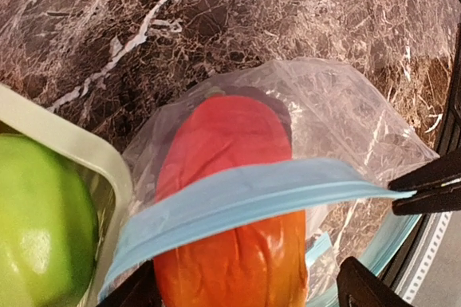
Q: Give the fingertip-relative position of the green apple, gripper frame.
A: 5.9 cm to the left; 4.0 cm up; 1.7 cm back
